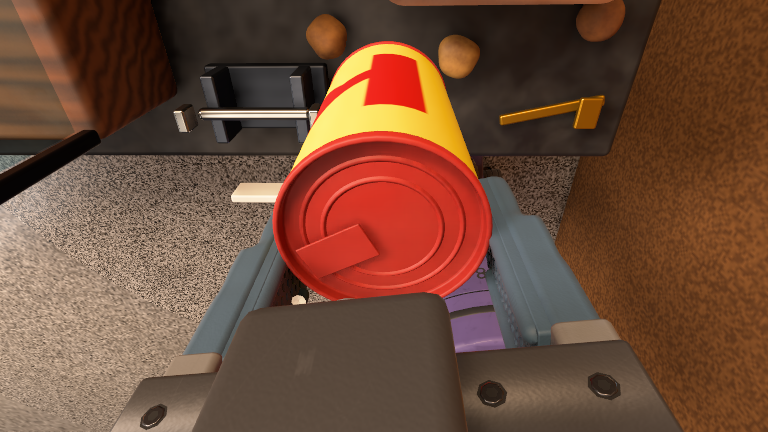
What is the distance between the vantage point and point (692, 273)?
3.123ft

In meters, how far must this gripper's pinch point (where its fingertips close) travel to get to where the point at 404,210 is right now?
0.042

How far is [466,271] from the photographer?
0.419 ft

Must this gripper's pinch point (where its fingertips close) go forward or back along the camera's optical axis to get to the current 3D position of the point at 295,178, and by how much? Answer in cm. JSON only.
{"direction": "back", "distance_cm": 4.7}

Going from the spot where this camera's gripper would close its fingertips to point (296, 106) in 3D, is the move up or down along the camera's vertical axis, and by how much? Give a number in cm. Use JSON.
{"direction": "up", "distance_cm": 12.6}

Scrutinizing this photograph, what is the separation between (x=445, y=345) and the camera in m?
0.048

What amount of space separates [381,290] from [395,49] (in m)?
0.120

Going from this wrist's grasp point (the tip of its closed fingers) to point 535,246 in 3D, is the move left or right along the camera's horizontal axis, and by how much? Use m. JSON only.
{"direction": "right", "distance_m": 0.040}

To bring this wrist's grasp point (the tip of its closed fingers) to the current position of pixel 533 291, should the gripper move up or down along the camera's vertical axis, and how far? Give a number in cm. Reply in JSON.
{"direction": "down", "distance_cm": 1.7}

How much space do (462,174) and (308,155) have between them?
4.4cm

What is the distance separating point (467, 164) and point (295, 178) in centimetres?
5.0

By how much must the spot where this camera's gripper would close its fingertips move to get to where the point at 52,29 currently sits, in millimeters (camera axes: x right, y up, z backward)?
(-277, 155, -157)

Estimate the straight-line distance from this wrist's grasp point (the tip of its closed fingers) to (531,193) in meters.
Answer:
1.613

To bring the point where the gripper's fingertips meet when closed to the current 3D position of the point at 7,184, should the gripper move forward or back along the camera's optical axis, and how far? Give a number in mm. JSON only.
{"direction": "forward", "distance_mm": 118}

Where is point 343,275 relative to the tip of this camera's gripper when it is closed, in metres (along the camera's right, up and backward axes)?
(-0.017, -0.019, 0.025)

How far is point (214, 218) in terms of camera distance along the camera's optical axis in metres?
1.764

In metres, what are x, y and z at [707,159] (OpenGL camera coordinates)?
(0.769, 0.134, -0.909)

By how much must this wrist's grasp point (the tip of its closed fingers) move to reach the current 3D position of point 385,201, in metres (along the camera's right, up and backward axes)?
(-0.003, 0.006, 0.043)

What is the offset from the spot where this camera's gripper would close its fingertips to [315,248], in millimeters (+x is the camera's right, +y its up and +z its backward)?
(-25, -9, 35)

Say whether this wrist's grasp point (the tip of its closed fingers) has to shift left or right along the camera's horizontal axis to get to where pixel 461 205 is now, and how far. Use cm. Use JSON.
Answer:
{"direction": "right", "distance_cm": 2.0}
